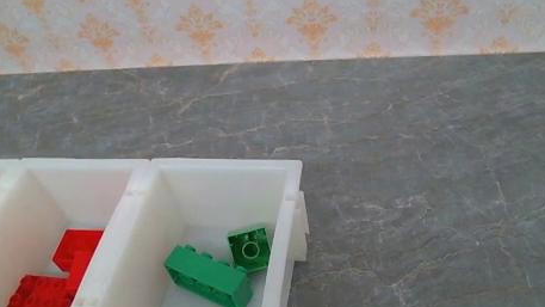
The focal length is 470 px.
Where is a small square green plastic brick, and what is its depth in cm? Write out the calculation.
Pixel: (251, 249)
Edge pixels: (245, 228), (255, 270)
Size in the image = √((255 - 245)² + (270 - 228)²) = 43 px
Actual size ≈ 3.3 cm
Distance from the camera = focal length · actual size / size in the image = 470 · 3.3 / 43 = 36.1 cm
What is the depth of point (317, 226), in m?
0.395
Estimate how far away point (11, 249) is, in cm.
36.9
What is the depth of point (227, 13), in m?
0.563
